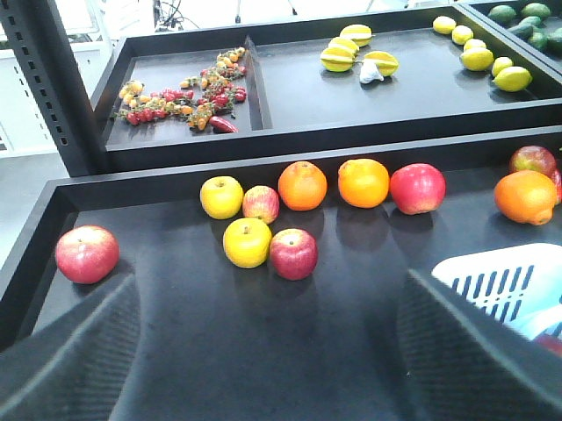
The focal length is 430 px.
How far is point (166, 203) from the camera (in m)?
0.852
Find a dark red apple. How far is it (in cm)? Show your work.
Position in the image: (86, 252)
Edge pixels: (66, 232), (107, 273)
Apparent span = √((107 − 66)² + (273 − 232)²) = 58 px
True span ≈ 9.1 cm
Distance from the camera = focal length × true span ÷ apparent span = 430 × 9.1 ÷ 58 = 67.5 cm
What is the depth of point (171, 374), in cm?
57.7
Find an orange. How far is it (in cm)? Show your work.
Position in the image: (525, 193)
Edge pixels: (525, 170), (525, 222)
Apparent span = 222 − 170 = 52 px
True span ≈ 8.6 cm
Distance from the camera = focal length × true span ÷ apparent span = 430 × 8.6 ÷ 52 = 71.1 cm
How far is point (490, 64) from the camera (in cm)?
118.8
